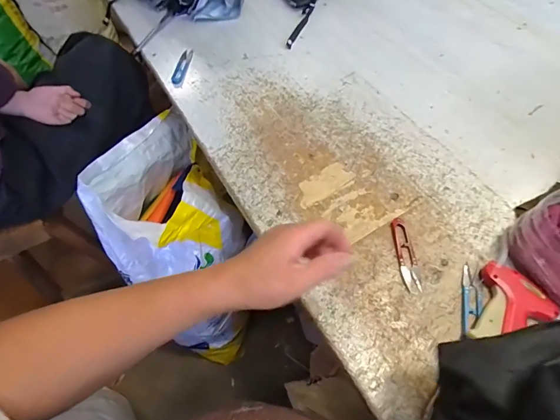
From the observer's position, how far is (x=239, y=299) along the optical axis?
0.894 ft

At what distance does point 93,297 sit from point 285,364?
3.579ft

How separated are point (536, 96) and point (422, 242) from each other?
43.7cm

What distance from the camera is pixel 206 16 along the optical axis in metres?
0.870

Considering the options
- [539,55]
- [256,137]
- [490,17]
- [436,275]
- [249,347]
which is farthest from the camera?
[249,347]

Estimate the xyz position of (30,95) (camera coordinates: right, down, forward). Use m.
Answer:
(-0.502, -0.230, 0.692)

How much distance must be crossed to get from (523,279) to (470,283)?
68 mm

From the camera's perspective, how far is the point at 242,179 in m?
0.612

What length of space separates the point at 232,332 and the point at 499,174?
0.862 meters

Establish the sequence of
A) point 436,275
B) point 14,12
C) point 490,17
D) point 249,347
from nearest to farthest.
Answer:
point 436,275 < point 490,17 < point 249,347 < point 14,12

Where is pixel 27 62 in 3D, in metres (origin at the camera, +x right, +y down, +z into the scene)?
(-1.435, -0.842, 1.957)

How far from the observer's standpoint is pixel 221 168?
2.054ft

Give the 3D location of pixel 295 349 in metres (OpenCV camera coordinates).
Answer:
(0.056, 0.503, 1.237)

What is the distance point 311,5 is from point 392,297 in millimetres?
755

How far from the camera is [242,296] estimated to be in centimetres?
27.2

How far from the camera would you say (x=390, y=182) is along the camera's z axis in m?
0.598

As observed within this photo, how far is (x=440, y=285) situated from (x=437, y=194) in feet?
0.528

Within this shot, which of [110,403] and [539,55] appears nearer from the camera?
[539,55]

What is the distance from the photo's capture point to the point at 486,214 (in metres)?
0.560

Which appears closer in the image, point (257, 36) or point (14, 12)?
point (257, 36)

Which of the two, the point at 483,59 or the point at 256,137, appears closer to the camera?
the point at 256,137

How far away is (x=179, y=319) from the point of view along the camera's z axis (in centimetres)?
27.5

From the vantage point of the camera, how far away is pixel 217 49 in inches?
32.42
